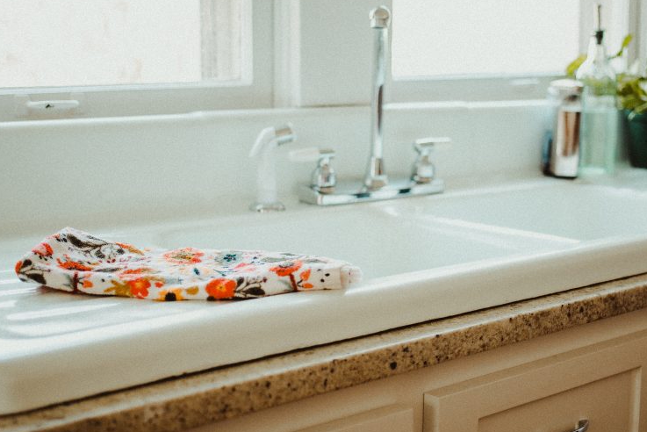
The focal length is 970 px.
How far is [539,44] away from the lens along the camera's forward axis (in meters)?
2.09

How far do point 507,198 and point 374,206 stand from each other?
0.31 metres

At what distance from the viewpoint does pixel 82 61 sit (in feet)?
4.80

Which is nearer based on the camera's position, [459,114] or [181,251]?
[181,251]

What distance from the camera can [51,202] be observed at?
4.41 ft

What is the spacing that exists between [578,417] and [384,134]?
2.34 ft

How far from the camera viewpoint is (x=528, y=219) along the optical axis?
1.74m

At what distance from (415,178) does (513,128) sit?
1.13 ft

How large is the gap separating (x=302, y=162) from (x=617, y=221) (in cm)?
60

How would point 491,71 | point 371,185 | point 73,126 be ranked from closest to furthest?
point 73,126 < point 371,185 < point 491,71

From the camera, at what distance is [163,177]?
1.45 meters

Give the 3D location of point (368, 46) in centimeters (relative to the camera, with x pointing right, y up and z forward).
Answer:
(8, 29, 166)

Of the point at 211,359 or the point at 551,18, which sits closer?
the point at 211,359

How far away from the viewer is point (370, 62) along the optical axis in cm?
168

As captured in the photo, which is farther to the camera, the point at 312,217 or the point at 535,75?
the point at 535,75

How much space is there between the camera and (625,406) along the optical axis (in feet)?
3.92

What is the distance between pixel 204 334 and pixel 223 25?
889 millimetres

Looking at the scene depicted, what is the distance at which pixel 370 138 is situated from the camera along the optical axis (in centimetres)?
159

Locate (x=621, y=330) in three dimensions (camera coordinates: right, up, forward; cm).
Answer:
(36, -14, 117)

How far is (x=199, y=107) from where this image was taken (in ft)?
5.17

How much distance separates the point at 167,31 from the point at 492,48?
0.76 metres

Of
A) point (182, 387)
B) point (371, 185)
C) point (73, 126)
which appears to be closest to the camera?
point (182, 387)

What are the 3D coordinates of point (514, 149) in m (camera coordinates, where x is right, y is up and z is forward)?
(0.38, 0.13, 1.92)
